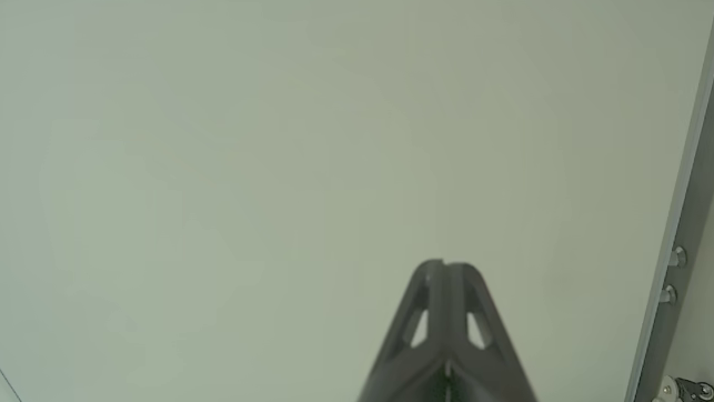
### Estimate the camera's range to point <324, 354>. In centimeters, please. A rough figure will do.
99 cm

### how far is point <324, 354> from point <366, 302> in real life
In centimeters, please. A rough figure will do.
14 cm

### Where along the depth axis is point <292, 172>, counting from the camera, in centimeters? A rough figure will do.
82 cm

